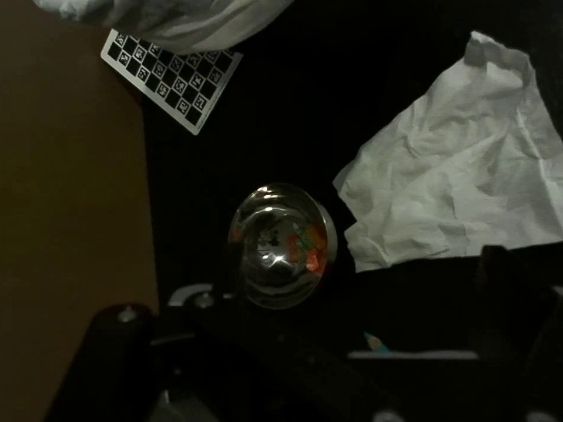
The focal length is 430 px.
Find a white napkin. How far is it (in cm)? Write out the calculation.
Location: (459, 183)
Endpoints: (336, 178), (554, 128)
Size in the image = √((554 − 336)² + (178 − 128)²) = 224 px
True size ≈ 18.9 cm
Depth = focal length × true size ÷ size in the image = 430 × 18.9 ÷ 224 = 36.3 cm
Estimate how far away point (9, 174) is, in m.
0.472
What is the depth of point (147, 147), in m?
0.638
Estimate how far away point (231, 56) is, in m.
0.540
